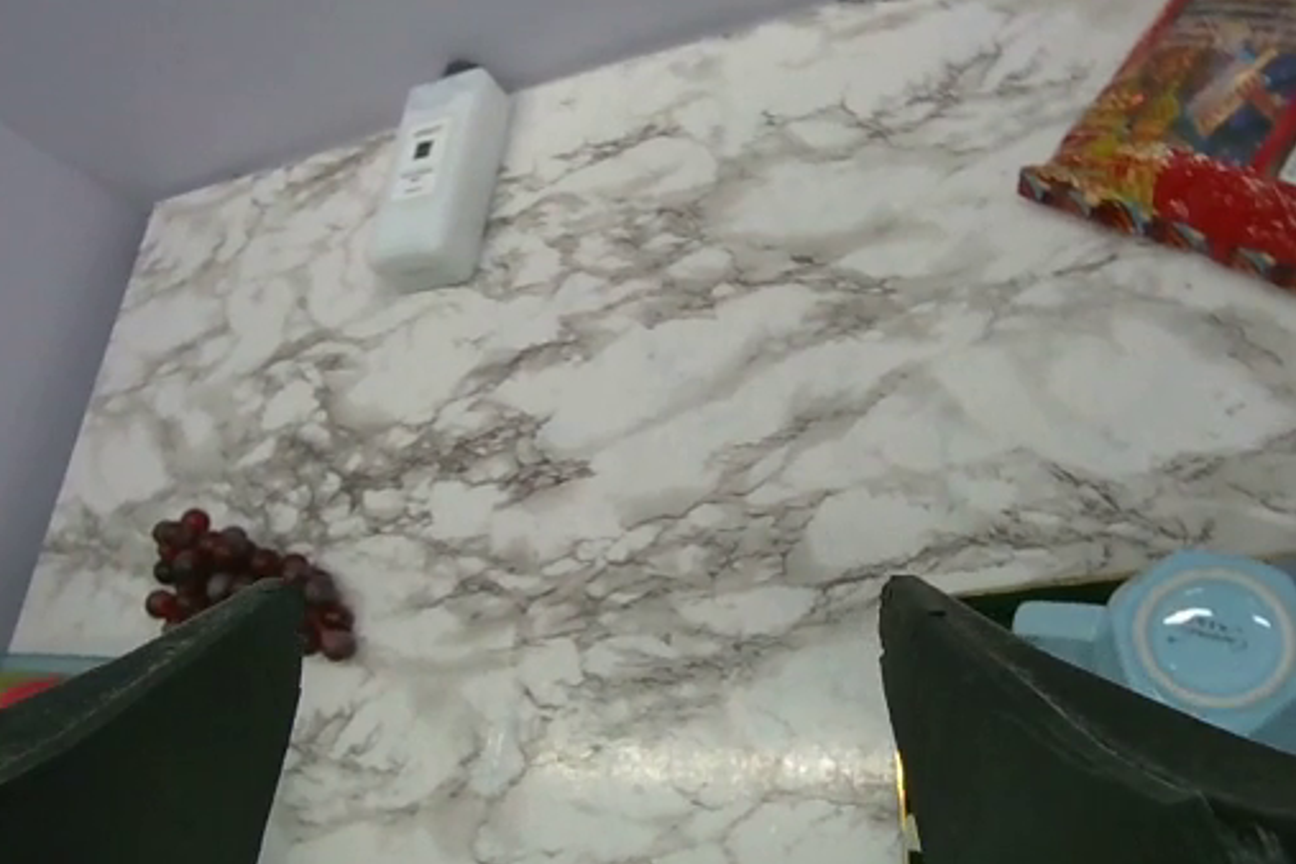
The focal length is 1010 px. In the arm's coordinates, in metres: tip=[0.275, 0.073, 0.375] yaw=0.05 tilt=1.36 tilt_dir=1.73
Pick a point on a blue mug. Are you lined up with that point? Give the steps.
Blue mug: at (1215, 635)
Going straight down, the gripper lands at: (1003, 838)
Gap right in the picture ≈ 0.095 m
Gap up in the picture ≈ 0.046 m
Picture right, in the arm's axes = (cos(yaw), sin(yaw)) = (cos(0.05), sin(0.05)) = (0.999, 0.050)
Picture up, in the arm's axes = (-sin(yaw), cos(yaw)) = (-0.050, 0.999)
Move = gap right × picture right + gap up × picture up = 0.095 × (0.999, 0.050) + 0.046 × (-0.050, 0.999) = (0.093, 0.051) m
New position = tip + move = (0.275, 0.073) + (0.093, 0.051) = (0.368, 0.124) m
Length of the move = √(0.093² + 0.051²) = 0.106 m
Lined up (within 0.02 m)? 0.106 ≥ 0.02, so no
